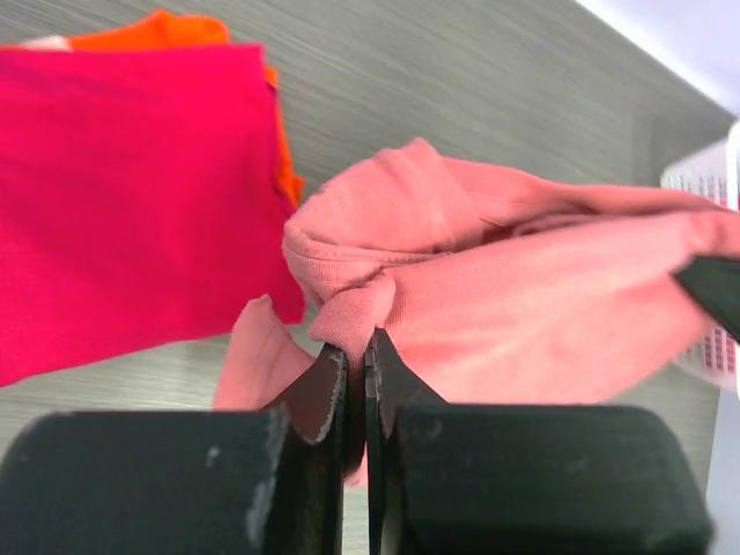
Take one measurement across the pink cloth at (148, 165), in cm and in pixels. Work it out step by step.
Physical span ~ 20.8 cm
Opposite edges: (147, 52), (152, 346)
Apparent span = sqrt((152 - 147)**2 + (346 - 52)**2) = 294 px
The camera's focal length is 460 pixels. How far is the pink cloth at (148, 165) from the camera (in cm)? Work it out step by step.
Depth = focal length * physical span / apparent span = 460 * 20.8 / 294 = 32.5 cm
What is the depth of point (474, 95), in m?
0.483
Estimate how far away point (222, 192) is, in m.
0.335
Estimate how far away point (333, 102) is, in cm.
41.2
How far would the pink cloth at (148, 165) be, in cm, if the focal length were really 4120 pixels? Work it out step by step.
Depth = focal length * physical span / apparent span = 4120 * 20.8 / 294 = 291.5 cm
